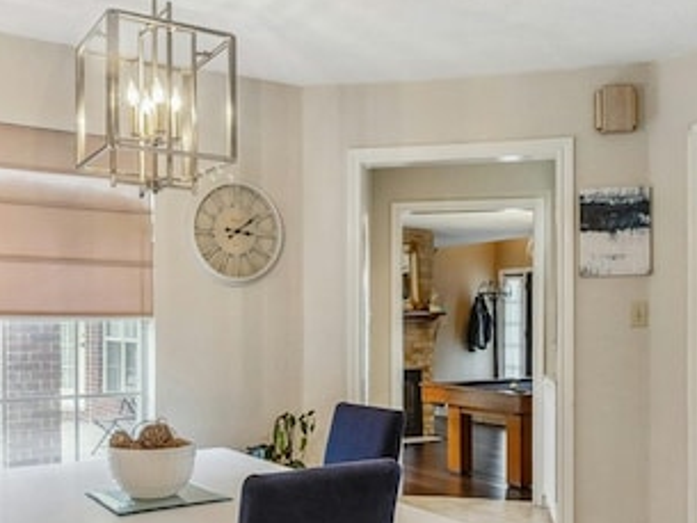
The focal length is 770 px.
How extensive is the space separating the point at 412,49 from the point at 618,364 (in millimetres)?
1763

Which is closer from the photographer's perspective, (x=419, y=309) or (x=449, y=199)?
(x=449, y=199)

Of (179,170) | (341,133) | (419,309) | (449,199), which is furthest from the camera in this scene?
(419,309)

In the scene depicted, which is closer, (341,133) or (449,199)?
(341,133)

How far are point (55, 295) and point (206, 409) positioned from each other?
91cm

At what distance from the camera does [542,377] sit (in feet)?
18.5

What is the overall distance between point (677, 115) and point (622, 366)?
1183 mm

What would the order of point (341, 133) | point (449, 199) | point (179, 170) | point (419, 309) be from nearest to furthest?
point (179, 170), point (341, 133), point (449, 199), point (419, 309)

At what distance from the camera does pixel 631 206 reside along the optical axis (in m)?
3.72

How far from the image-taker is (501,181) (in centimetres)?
548

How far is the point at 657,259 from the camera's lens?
3.67 m

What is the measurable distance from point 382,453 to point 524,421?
3.55 meters

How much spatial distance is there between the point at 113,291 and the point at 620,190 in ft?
7.93

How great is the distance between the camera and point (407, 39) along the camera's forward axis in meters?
3.48

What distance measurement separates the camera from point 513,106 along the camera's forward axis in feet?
12.9

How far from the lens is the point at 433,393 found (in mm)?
6937

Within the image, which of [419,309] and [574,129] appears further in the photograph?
[419,309]

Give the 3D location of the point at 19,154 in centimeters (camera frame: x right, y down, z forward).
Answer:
(-141, -45, 332)

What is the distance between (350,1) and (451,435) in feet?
14.9

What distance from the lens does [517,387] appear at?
648 cm

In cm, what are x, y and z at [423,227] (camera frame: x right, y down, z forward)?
(87, -38, 912)

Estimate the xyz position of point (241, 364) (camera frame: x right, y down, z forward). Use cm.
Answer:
(-54, 52, 386)

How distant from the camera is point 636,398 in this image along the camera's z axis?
368 centimetres
